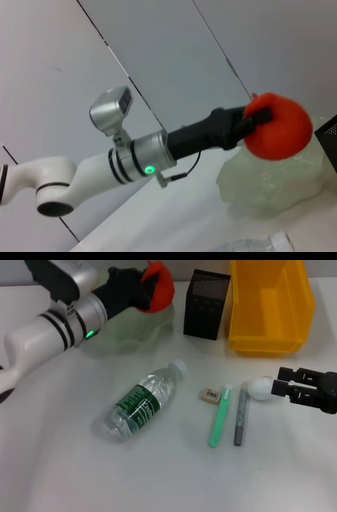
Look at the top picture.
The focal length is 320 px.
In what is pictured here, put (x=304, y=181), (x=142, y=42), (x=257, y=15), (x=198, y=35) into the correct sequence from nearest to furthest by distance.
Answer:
(x=304, y=181) → (x=257, y=15) → (x=198, y=35) → (x=142, y=42)

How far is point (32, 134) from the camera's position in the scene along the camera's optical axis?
2.802 ft

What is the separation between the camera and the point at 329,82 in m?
0.549

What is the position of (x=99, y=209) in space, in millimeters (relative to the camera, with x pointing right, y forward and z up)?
(-209, 926, -239)

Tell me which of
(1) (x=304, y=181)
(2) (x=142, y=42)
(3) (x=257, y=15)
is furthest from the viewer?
(2) (x=142, y=42)

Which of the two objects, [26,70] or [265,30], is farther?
[26,70]

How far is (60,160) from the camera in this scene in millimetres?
507

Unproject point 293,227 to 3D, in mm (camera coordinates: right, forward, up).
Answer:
(159, 422, -133)

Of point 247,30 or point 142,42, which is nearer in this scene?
point 247,30

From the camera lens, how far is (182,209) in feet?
2.179

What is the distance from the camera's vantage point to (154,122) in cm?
102.3

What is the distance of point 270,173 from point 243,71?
0.227 metres

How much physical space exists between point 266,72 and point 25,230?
0.718 metres

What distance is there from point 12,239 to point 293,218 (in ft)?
2.341

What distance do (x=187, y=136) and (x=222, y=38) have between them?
0.289 metres

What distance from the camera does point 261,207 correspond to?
0.504m

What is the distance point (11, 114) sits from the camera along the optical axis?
0.831 meters

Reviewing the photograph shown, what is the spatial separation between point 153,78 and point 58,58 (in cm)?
26.4

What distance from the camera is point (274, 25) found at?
561 mm

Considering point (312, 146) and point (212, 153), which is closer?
point (312, 146)

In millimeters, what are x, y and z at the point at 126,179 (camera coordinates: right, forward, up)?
(-68, 475, -79)

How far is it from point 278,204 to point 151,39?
516mm

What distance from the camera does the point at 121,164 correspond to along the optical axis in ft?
1.532
